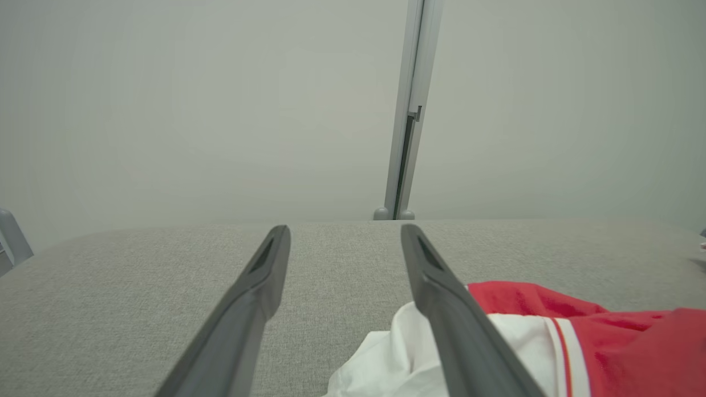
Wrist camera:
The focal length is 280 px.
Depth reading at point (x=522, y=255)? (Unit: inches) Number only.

13.6

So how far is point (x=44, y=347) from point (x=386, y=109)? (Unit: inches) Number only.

25.4

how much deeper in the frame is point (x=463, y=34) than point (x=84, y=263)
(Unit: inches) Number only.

11.5

